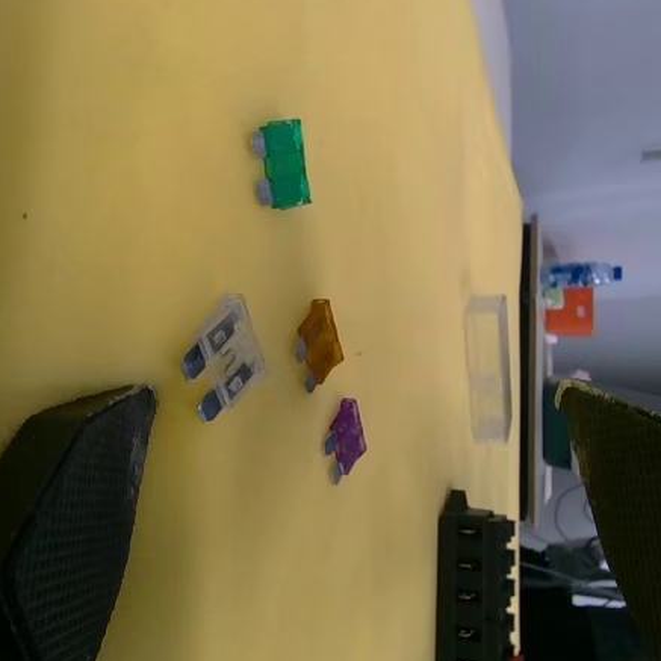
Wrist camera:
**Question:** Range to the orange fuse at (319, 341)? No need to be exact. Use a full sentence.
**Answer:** The z-distance from the camera to the orange fuse at (319, 341) is 15 centimeters.

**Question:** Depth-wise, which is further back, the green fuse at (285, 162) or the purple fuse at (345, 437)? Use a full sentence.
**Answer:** Of the green fuse at (285, 162) and the purple fuse at (345, 437), the more distant from the viewpoint is the purple fuse.

